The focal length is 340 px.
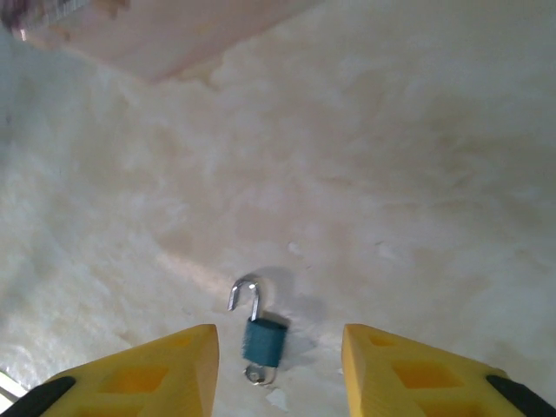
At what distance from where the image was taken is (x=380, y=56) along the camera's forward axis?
182 mm

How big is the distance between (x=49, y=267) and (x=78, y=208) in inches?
2.10

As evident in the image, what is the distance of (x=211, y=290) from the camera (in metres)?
0.220

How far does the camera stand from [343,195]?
194 millimetres

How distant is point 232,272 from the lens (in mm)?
215

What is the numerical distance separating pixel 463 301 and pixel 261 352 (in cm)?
11.8

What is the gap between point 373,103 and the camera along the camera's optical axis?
0.609 ft

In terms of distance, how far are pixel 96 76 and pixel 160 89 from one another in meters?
0.050

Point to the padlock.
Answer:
[261,337]

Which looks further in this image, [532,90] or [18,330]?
[18,330]

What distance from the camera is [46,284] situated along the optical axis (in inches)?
10.02

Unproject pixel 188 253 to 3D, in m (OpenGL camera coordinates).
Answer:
(-0.058, -0.027, -0.222)

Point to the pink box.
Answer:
(164, 35)

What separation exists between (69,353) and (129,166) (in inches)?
5.95

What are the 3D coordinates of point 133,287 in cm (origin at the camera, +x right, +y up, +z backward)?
(-10.0, -5.2, -23.5)

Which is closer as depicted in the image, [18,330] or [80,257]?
[80,257]

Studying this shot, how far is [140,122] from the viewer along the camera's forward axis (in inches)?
8.79

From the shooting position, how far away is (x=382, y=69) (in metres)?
0.183

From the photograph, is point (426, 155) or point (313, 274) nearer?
point (426, 155)
